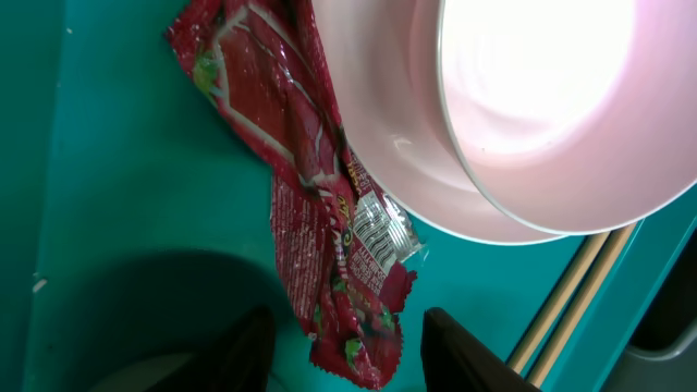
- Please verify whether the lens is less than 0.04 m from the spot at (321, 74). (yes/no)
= No
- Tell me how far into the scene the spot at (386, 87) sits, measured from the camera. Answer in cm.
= 13.2
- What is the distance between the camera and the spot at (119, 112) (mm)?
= 119
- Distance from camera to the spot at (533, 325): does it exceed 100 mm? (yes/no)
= Yes
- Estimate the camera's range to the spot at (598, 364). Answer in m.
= 0.204
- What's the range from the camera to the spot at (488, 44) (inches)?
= 5.4
